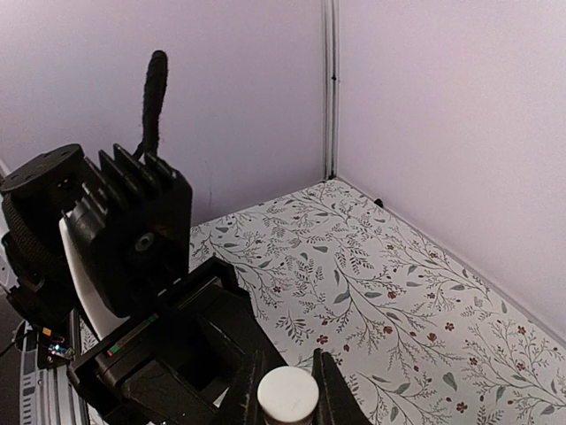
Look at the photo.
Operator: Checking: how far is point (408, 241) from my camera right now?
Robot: ~23.7 in
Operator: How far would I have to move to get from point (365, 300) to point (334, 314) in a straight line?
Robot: ~2.4 in
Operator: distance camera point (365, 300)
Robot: ~19.1 in
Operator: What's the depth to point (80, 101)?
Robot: ~19.0 in
